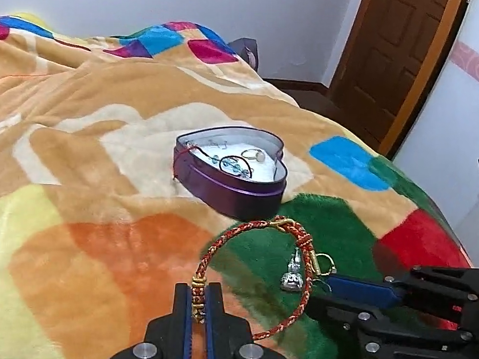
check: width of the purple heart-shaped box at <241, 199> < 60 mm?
No.
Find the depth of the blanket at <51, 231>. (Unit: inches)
~6.4 in.
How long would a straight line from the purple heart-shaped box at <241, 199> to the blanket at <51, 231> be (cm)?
~13.4 cm.
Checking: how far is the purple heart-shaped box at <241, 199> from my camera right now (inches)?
~8.7 in.
